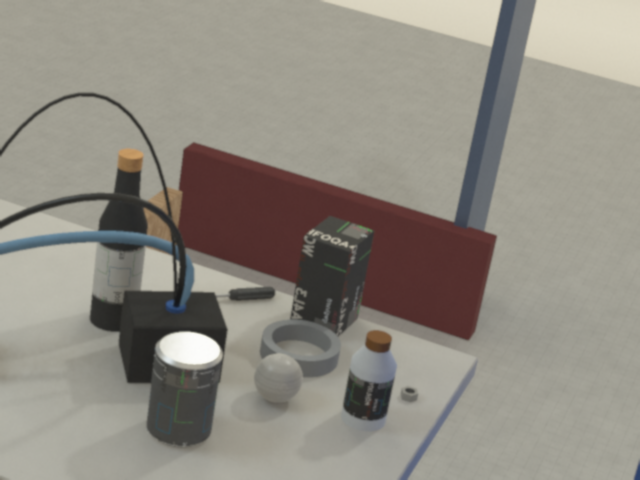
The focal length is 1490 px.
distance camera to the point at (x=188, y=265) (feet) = 5.9
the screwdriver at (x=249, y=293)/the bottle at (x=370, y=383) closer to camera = bottle
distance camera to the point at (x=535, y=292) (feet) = 14.0
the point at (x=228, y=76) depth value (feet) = 17.9
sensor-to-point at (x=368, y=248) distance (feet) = 6.3
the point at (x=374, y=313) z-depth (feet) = 13.1
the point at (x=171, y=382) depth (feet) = 5.3
